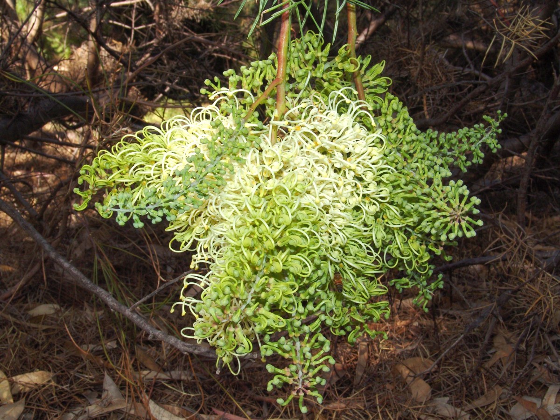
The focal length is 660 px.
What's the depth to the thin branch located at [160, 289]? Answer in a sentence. The depth is 511 millimeters.
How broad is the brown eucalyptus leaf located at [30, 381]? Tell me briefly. 17 millimeters or so.
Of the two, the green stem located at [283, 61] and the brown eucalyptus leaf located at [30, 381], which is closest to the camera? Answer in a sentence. Pretty sure it's the green stem.
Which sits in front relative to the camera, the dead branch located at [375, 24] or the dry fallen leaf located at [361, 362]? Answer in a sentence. That's the dry fallen leaf.
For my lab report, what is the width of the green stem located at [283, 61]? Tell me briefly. Roughly 6 millimeters.
